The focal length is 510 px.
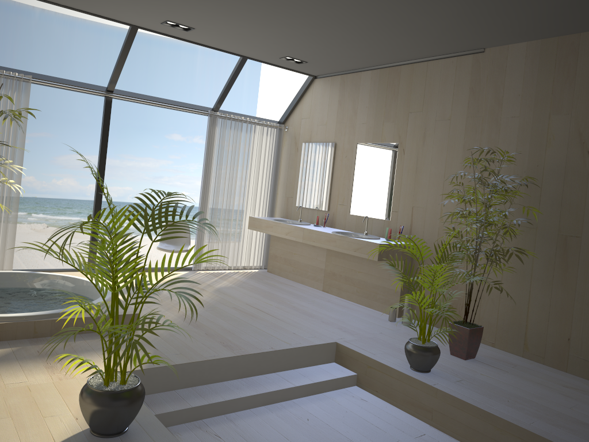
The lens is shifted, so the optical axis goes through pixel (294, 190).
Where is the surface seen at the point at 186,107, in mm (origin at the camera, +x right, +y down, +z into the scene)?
(-1376, -1054, 6463)

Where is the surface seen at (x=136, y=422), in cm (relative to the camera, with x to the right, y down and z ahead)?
(-79, 116, 255)

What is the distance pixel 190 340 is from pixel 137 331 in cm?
45

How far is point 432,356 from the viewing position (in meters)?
3.64

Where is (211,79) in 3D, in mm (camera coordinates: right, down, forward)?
(-2737, -3689, 16886)

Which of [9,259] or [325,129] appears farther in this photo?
[325,129]

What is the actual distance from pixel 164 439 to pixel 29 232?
14.3 m

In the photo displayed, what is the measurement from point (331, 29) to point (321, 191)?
2358 mm

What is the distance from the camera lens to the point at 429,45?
496 cm

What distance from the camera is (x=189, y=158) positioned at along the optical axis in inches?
660

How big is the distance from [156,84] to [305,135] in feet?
35.0

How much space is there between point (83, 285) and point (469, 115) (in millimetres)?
4043

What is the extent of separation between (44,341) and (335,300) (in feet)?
10.4

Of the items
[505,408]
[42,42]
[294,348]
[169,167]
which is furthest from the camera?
[169,167]

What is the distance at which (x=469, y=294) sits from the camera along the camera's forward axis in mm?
4127

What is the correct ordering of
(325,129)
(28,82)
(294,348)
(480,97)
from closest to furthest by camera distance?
1. (294,348)
2. (480,97)
3. (28,82)
4. (325,129)

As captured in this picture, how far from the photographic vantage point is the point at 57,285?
16.1ft

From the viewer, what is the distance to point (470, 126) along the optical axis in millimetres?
4938

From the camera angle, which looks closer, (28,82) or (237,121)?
(28,82)

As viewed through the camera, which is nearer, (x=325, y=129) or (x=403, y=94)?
(x=403, y=94)

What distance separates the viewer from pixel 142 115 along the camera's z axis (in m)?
16.2

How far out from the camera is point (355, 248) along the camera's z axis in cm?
530

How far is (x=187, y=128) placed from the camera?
16.7 meters
